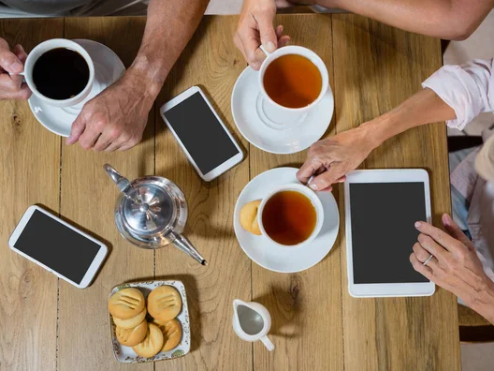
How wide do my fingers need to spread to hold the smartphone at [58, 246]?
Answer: Roughly 3.0 inches.
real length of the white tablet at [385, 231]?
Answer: 7.7 inches.
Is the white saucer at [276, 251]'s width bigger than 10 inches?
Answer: nope
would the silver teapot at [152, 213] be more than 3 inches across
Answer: yep
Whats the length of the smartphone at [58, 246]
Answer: About 5.5 inches.
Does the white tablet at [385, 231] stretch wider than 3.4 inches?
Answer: yep
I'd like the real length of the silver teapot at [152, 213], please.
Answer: 8.2 inches.
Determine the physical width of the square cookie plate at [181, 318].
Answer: Best guess: 5.5 inches.
